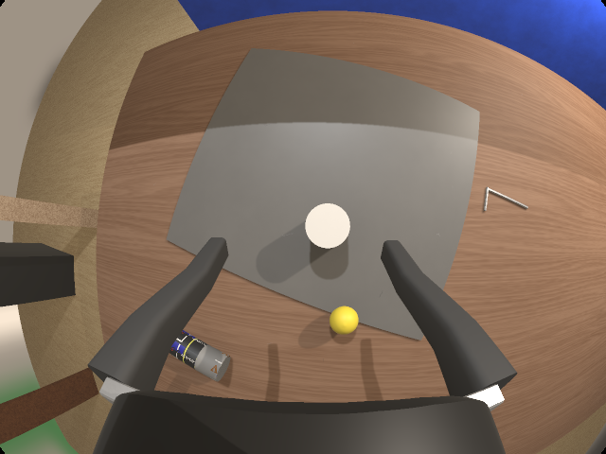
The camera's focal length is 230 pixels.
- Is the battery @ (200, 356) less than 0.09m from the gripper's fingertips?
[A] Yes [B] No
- B
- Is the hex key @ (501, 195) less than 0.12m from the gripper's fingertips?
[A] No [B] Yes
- A
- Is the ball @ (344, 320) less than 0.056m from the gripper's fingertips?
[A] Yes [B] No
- B
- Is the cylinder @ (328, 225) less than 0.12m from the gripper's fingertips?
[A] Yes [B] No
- A
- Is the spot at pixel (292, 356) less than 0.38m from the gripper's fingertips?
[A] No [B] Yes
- B
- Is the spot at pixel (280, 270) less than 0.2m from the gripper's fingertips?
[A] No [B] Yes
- B
